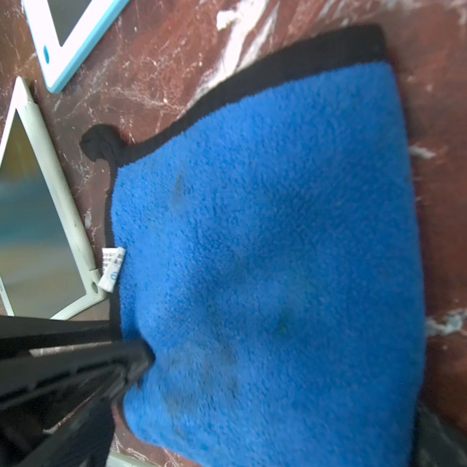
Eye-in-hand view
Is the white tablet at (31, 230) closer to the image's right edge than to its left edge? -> no
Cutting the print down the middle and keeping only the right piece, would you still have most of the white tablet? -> no
